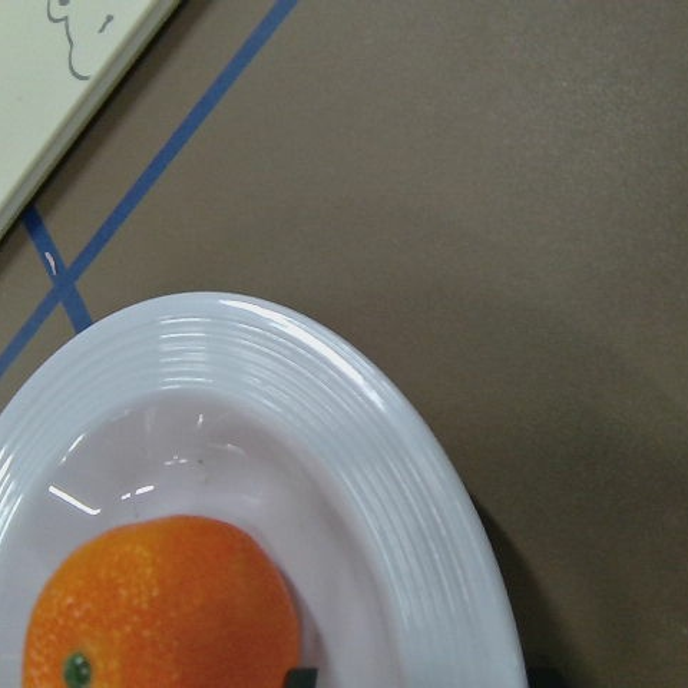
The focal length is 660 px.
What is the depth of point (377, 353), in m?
0.20
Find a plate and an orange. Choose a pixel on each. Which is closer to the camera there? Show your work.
Plate: at (211, 404), depth ≈ 18.6 cm
Orange: at (166, 602), depth ≈ 15.5 cm
Compare the depths: 15.5 < 18.6
Answer: orange
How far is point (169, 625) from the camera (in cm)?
15.2
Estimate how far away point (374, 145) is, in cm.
22.2
